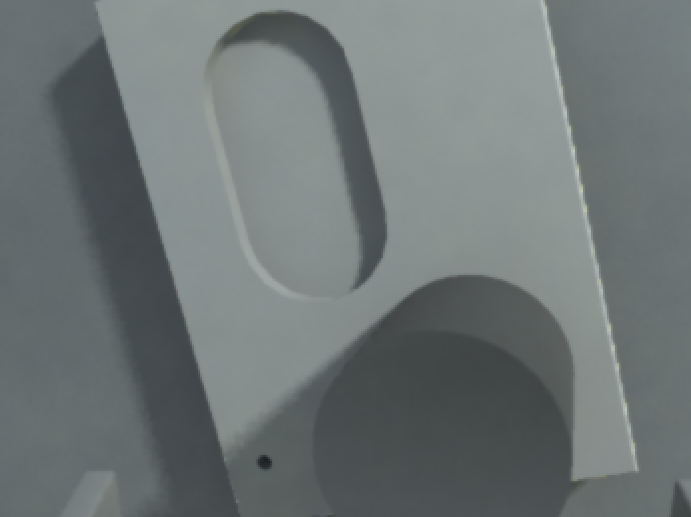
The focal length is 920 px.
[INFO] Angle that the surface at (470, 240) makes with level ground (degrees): 0
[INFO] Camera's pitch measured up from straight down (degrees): 17
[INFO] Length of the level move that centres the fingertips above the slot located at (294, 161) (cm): 6.2
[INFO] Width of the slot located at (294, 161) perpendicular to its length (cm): 3.8
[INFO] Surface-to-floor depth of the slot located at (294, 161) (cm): 0.6
